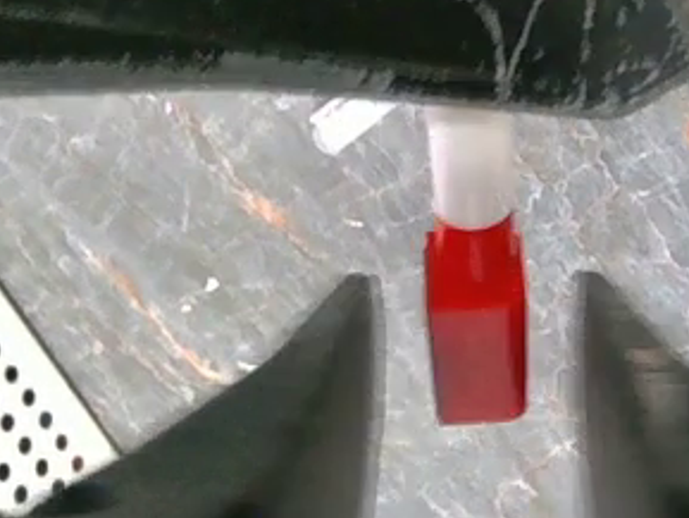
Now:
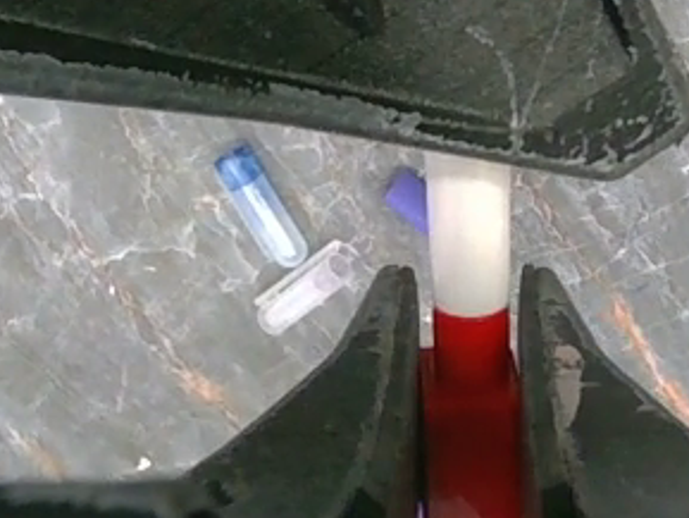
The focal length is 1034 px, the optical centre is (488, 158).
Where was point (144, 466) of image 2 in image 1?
[212, 288]
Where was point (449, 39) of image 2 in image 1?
moved
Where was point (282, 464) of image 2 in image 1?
on the gripper
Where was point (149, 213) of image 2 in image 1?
hidden
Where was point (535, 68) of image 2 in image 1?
moved
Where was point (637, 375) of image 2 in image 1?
out of view
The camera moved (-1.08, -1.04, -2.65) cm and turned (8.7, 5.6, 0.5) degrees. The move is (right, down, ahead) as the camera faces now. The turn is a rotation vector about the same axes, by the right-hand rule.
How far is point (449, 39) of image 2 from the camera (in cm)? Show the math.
In image 1: it moved, so can't triangulate
Estimated depth ≈ 9.6 cm
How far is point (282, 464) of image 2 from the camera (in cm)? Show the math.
In image 1: it moves with the camera, so can't triangulate
Estimated depth ≈ 8.0 cm
